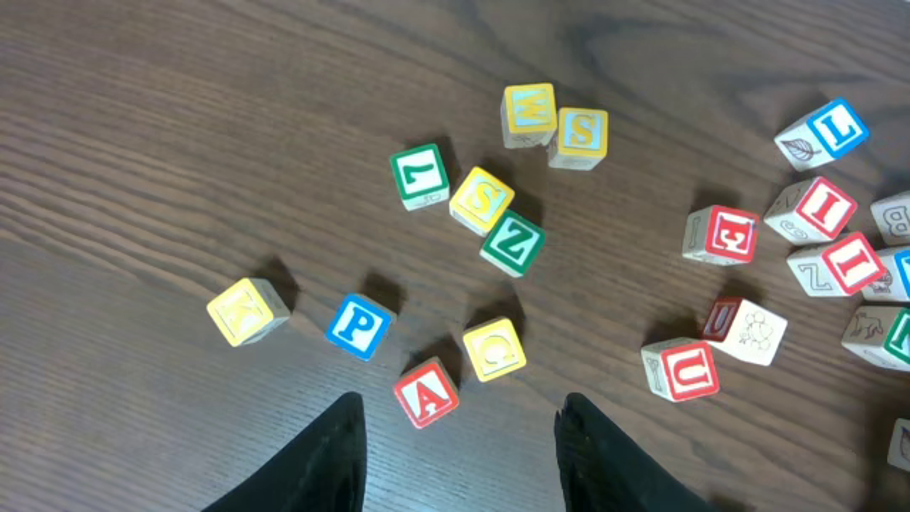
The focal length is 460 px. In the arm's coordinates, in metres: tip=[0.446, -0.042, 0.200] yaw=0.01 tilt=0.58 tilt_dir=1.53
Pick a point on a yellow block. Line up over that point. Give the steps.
Yellow block: pixel (491, 340)
Spot straight below the gripper: (445, 347)
Gap right in the picture ~ 0.026 m
Gap up in the picture ~ 0.007 m
Picture right, in the arm's axes = (cos(yaw), sin(yaw)) = (cos(0.01), sin(0.01)) = (1.000, 0.010)
Picture up, in the arm's axes = (-sin(yaw), cos(yaw)) = (-0.010, 1.000)
Move = gap right * picture right + gap up * picture up = 0.026 * (1.000, 0.010) + 0.007 * (-0.010, 1.000) = (0.026, 0.007) m
New position = tip + move = (0.446, -0.042) + (0.026, 0.007) = (0.472, -0.035) m
Distance to move = sqrt(0.026**2 + 0.007**2) = 0.027 m
Lined up already (within 0.02 m)? 0.027 >= 0.02, so no
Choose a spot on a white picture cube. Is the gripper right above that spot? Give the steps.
White picture cube: pixel (811, 212)
Spot straight below the gripper: (445, 347)
Gap right in the picture ~ 0.223 m
Gap up in the picture ~ 0.085 m
Picture right, in the arm's axes = (cos(yaw), sin(yaw)) = (cos(0.01), sin(0.01)) = (1.000, 0.010)
Picture up, in the arm's axes = (-sin(yaw), cos(yaw)) = (-0.010, 1.000)
Move = gap right * picture right + gap up * picture up = 0.223 * (1.000, 0.010) + 0.085 * (-0.010, 1.000) = (0.222, 0.087) m
New position = tip + move = (0.446, -0.042) + (0.222, 0.087) = (0.668, 0.045) m
Distance to move = sqrt(0.222**2 + 0.087**2) = 0.238 m
Lined up (within 0.02 m)? 0.238 >= 0.02, so no
